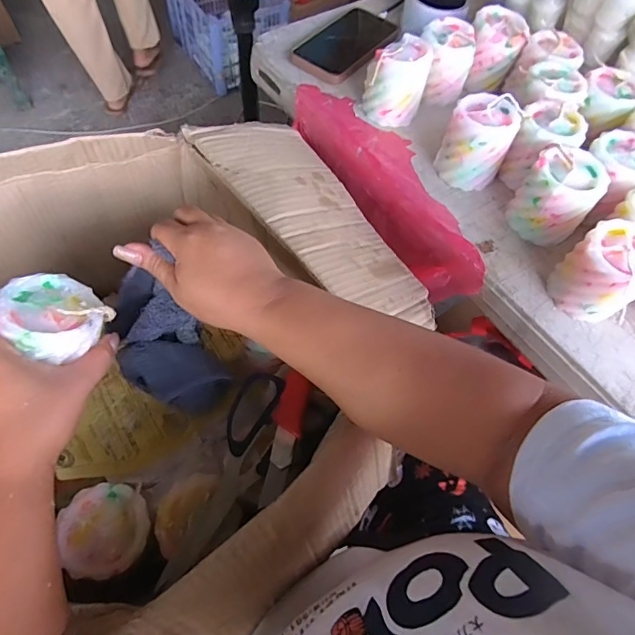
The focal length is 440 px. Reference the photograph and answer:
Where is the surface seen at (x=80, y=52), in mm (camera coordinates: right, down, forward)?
(-761, -851, 1427)

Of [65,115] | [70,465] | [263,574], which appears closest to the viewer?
[263,574]

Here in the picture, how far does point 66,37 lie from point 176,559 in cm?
163.3

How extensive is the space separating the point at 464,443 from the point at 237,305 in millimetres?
180

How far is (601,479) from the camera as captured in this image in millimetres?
220

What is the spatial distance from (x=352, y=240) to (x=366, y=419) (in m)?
0.208

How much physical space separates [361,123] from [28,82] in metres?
1.633

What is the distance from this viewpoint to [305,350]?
12.35 inches

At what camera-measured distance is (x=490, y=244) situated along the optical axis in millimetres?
463

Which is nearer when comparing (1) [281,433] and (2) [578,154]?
(1) [281,433]

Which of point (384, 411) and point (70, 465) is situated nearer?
point (384, 411)

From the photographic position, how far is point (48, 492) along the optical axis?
0.271 meters

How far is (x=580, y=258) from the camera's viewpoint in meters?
0.398

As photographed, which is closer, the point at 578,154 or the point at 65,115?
the point at 578,154

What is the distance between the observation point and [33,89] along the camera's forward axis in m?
1.579

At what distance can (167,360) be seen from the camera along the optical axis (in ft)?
1.310

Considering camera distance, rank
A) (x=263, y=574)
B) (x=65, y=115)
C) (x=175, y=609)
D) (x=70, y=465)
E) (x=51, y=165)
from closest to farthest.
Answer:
(x=175, y=609)
(x=263, y=574)
(x=70, y=465)
(x=51, y=165)
(x=65, y=115)

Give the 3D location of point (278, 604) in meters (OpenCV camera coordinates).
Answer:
(-0.033, 0.241, 0.373)

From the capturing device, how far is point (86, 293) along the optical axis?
0.334m

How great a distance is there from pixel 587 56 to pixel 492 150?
213mm

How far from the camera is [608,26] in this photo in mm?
506

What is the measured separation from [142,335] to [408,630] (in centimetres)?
29.9

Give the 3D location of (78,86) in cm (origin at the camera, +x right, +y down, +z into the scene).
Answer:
(-87.0, -84.3, 161.8)
